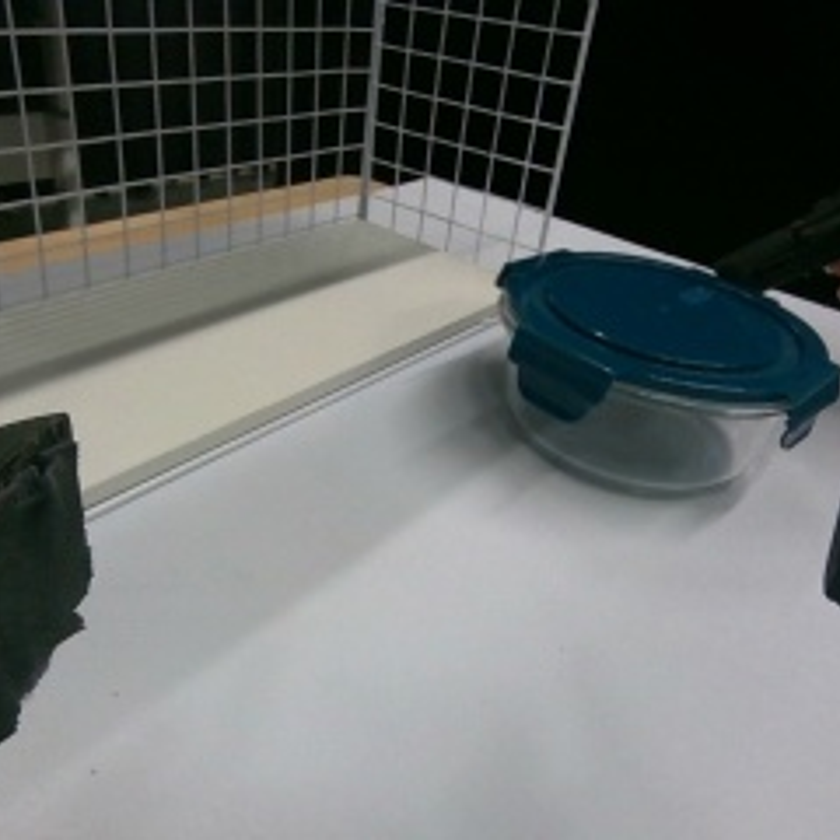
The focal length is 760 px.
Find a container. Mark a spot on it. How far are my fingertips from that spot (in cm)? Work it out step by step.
Where the fingertips would meet: pixel (450, 471), depth ≈ 11.4 cm
Container: pixel (677, 376), depth ≈ 30.5 cm
Ahead = object depth − fingertip depth = 30.5 − 11.4 = 19.1 cm
Right of the fingertips ≈ 10.8 cm
Down from the fingertips ≈ -2.5 cm
Distance = √(ahead² + right² + down²) = √(19.1² + 10.8² + (-2.5)²) = 22.1 cm
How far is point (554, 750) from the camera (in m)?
0.227
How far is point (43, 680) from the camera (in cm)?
22.8
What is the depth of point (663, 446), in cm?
32.9
